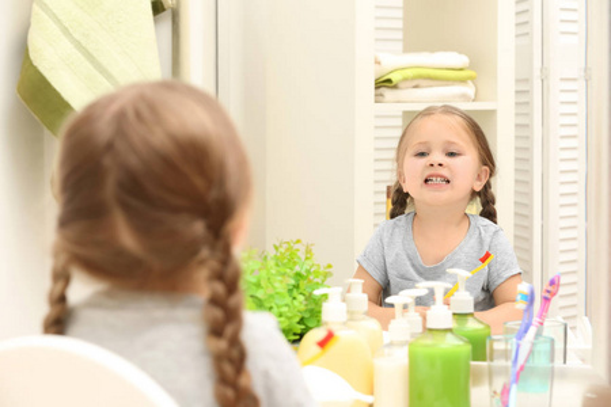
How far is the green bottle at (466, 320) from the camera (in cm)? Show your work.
Edges: (449, 269), (483, 361)
True size: about 14.9 cm
Apparent size = sqrt((483 - 449)^2 + (361 - 269)^2) = 98 px
Focal length: about 1520 px
Depth = focal length * true size / apparent size = 1520 * 14.9 / 98 = 231.1 cm
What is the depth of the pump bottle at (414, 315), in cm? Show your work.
Edges: (405, 289), (415, 337)
True size: about 7.3 cm
Apparent size = sqrt((415 - 405)^2 + (337 - 289)^2) = 49 px
Depth = focal length * true size / apparent size = 1520 * 7.3 / 49 = 226.4 cm
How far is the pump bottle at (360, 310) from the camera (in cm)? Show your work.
Edges: (346, 281), (375, 354)
True size: about 11.8 cm
Apparent size = sqrt((375 - 346)^2 + (354 - 281)^2) = 79 px
Depth = focal length * true size / apparent size = 1520 * 11.8 / 79 = 227.0 cm
